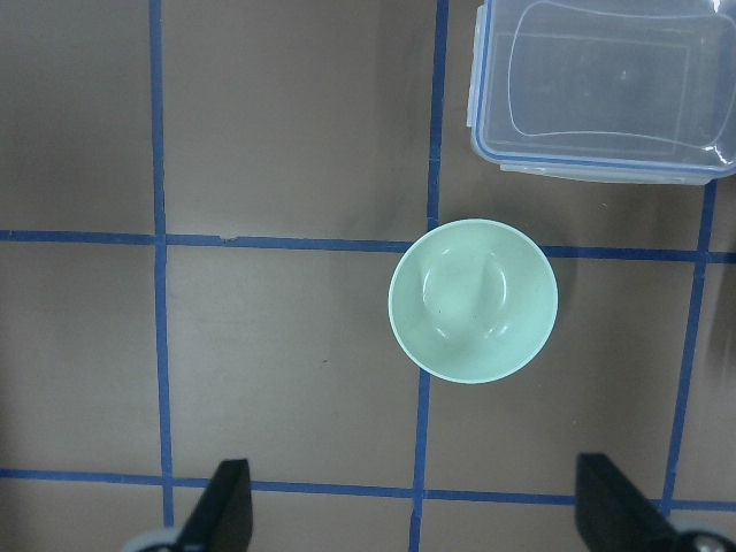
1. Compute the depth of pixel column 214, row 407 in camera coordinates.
0.508 m
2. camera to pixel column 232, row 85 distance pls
0.459 m
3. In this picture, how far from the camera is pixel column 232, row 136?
0.466 m
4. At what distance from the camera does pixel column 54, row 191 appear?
0.478 m
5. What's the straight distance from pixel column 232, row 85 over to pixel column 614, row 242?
0.361 m
